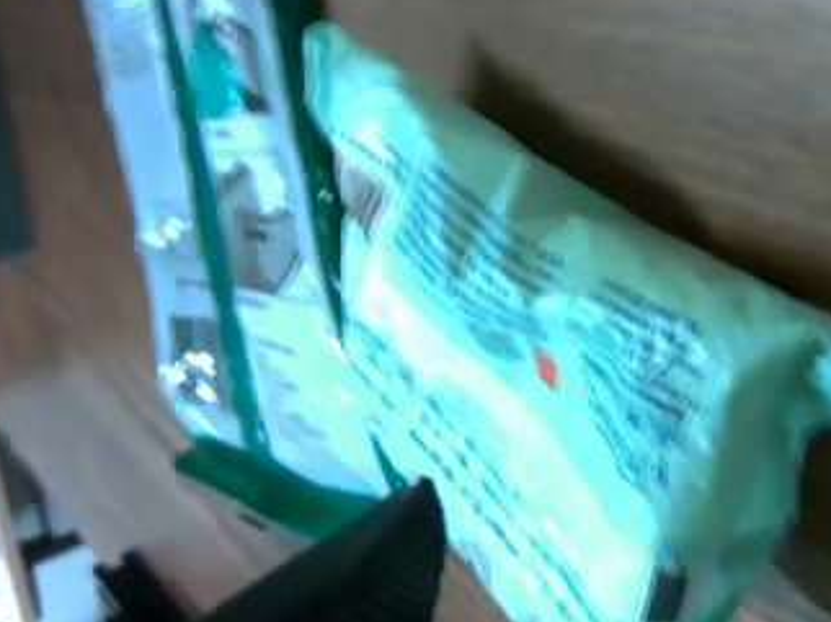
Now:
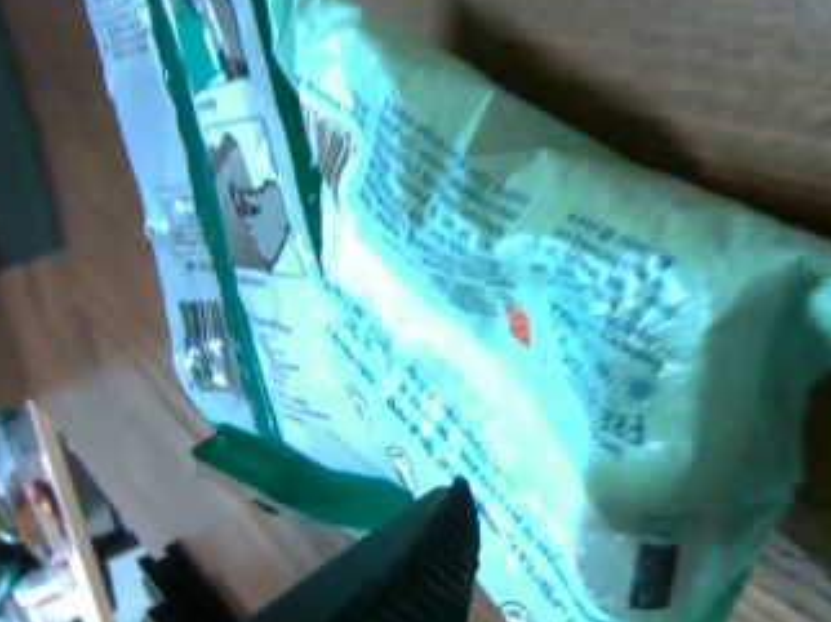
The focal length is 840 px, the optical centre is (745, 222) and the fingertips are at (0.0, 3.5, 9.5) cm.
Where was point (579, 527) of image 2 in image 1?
[598, 553]
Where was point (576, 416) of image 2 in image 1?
[601, 455]
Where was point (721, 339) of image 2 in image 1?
[737, 396]
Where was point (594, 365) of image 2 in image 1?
[622, 412]
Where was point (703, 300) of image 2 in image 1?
[724, 362]
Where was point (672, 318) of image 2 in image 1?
[694, 376]
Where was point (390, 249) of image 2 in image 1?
[423, 293]
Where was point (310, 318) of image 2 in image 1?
[317, 343]
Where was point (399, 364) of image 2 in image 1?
[422, 397]
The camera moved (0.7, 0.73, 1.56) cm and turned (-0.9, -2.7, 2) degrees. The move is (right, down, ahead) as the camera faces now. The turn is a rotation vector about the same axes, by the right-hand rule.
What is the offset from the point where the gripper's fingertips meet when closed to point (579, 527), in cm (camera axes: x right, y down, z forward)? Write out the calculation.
Match in image 1: (598, 553)
Lens distortion: small
Corrected for the turn = (598, 553) rotated by (0.9, 2.7, -2) degrees = (650, 540)
Disparity in x = 650 - 579 = 71 px
Pixels from centre = 650 - 745 = -95 px
Depth = (focal length · move right - pixels from centre · move ahead) / disparity = (840 · 0.7 - (-95) · 1.56) / 71 = (588 - (-148.2)) / 71 = 736.2 / 71 = 10.4 cm
Right of the camera = (x - centre x) · depth / focal length = (579 - 745) · 10.4 / 840 = -2.1 cm
Down from the camera = (y - centre y) · depth / focal length = (527 - 222) · 10.4 / 840 = 3.8 cm
From the fingertips = (right, down, depth) - fingertips = (-2.1, 3.8, 10.4) - (0.0, 3.5, 9.5) = (-2.1, 0.3, 0.9) cm
Between the fingers? maybe
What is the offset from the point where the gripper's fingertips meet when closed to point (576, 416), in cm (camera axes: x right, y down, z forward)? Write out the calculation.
Match in image 1: (601, 455)
Lens distortion: small
Corrected for the turn = (601, 455) rotated by (0.9, 2.7, -2) degrees = (650, 443)
Disparity in x = 650 - 576 = 74 px
Pixels from centre = 650 - 745 = -95 px
Depth = (focal length · move right - pixels from centre · move ahead) / disparity = (840 · 0.7 - (-95) · 1.56) / 74 = (588 - (-148.2)) / 74 = 736.2 / 74 = 9.9 cm
Right of the camera = (x - centre x) · depth / focal length = (576 - 745) · 9.9 / 840 = -2.0 cm
Down from the camera = (y - centre y) · depth / focal length = (416 - 222) · 9.9 / 840 = 2.3 cm
From the fingertips = (right, down, depth) - fingertips = (-2.0, 2.3, 9.9) - (0.0, 3.5, 9.5) = (-2.0, -1.2, 0.4) cm
Between the fingers? maybe
